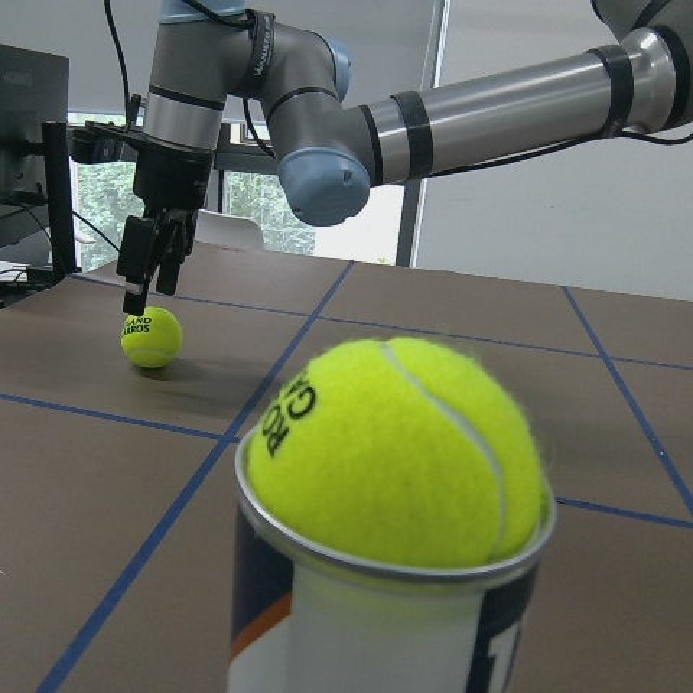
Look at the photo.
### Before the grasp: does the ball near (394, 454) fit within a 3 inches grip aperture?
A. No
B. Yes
B

